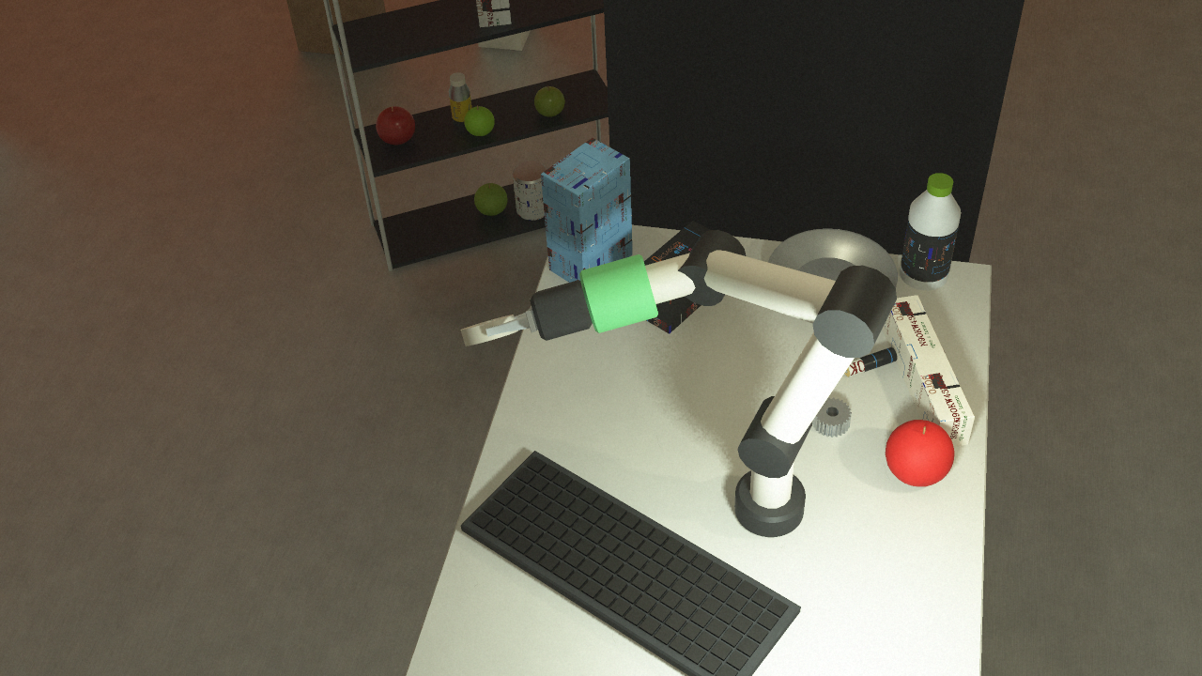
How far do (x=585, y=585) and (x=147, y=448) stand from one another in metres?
1.408

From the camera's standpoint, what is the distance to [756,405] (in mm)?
1651

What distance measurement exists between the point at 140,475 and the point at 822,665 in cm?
157.3

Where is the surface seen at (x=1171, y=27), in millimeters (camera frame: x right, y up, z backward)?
(1396, 759, -3396)

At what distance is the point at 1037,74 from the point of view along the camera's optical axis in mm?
3287

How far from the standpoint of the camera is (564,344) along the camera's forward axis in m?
1.732

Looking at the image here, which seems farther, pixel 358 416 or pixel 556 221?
pixel 358 416

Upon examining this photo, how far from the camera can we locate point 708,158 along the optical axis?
2.226m

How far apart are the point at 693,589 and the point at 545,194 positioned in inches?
21.34

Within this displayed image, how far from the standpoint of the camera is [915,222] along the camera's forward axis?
5.601 feet

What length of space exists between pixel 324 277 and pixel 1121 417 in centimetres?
160.0

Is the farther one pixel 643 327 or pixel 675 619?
pixel 643 327

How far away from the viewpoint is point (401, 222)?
2.996m

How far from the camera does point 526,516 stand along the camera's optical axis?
60.28 inches

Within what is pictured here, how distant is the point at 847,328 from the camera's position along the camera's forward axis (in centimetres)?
124.5

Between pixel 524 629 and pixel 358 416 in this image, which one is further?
pixel 358 416

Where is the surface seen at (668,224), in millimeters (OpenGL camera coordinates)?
(114, 192, -2349)
